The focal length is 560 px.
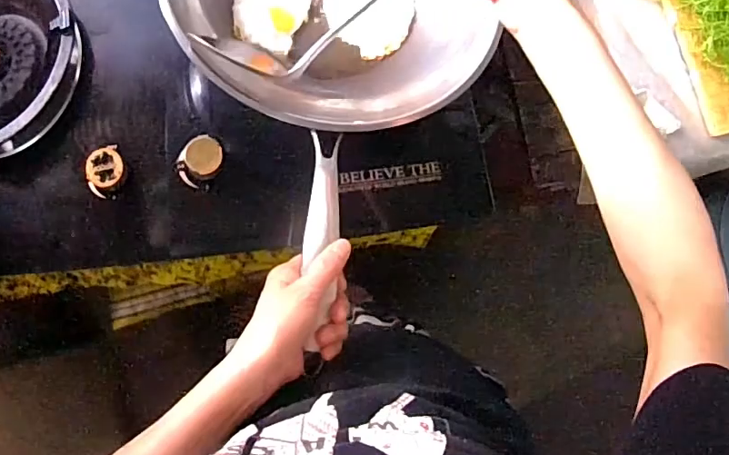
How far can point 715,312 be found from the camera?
30.7 centimetres

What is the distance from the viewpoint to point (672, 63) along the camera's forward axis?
2.255 feet

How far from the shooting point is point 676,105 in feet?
2.24

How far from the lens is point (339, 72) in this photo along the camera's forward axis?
1.925ft

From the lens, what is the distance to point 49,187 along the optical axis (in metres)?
0.57

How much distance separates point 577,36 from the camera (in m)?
0.34

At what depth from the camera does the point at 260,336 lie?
39.3 cm
